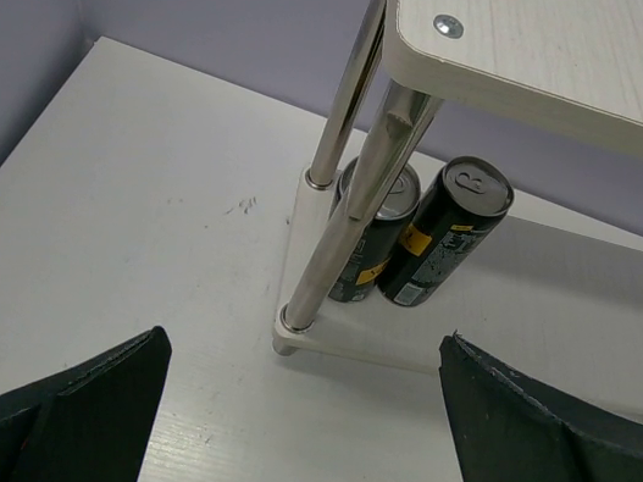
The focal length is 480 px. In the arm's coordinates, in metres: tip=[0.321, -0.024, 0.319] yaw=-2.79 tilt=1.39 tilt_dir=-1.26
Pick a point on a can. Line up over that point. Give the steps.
Can: pixel (467, 199)
Where the gripper would land: (221, 473)
Gap right in the image: about 0.133 m
Gap up in the image: about 0.159 m
Image right, in the arm's axes = (cos(yaw), sin(yaw)) = (cos(-2.79), sin(-2.79)) = (-0.939, -0.344)
Image up, in the arm's axes = (-sin(yaw), cos(yaw)) = (0.344, -0.939)
Move = gap right * image right + gap up * image up = 0.133 * (-0.939, -0.344) + 0.159 * (0.344, -0.939) = (-0.070, -0.195) m
Goal = tip + move = (0.321, -0.024) + (-0.070, -0.195) = (0.251, -0.219) m
Length of the move = sqrt((-0.070)^2 + (-0.195)^2) = 0.207 m
Lined up already (within 0.02 m)? 0.207 >= 0.02, so no
